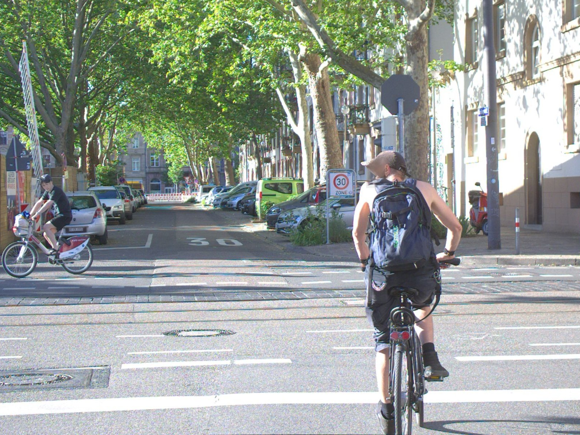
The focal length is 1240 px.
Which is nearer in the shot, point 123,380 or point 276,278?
point 123,380

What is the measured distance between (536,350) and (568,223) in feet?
73.0

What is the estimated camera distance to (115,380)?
1038 centimetres

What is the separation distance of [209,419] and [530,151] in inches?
1175

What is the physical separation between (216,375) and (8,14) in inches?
2547

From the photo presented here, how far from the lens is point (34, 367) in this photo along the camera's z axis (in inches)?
443

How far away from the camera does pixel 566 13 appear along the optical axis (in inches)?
1322

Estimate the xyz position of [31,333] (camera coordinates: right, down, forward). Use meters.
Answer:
(-2.84, 1.27, 13.71)

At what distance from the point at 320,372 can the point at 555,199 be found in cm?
2522

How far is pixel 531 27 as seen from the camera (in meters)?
36.8

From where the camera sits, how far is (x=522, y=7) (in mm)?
37704

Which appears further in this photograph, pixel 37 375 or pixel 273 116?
pixel 273 116

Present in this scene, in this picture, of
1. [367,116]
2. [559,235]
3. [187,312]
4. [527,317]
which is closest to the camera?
[527,317]

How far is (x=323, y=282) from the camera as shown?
21.2 m

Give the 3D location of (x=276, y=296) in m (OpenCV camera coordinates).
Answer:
(-0.20, 1.18, 18.64)

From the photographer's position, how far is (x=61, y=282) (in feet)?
71.4

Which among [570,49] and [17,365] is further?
[570,49]

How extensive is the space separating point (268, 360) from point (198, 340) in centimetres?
171

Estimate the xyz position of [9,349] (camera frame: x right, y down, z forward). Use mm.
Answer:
(-2757, 1287, 12241)

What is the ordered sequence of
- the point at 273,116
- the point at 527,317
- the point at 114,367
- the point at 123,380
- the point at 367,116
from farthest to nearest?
the point at 273,116 > the point at 367,116 > the point at 527,317 > the point at 114,367 > the point at 123,380

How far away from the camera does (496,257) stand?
25545 mm

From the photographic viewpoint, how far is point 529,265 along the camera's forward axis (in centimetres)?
2501

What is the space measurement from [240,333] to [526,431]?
19.2 feet
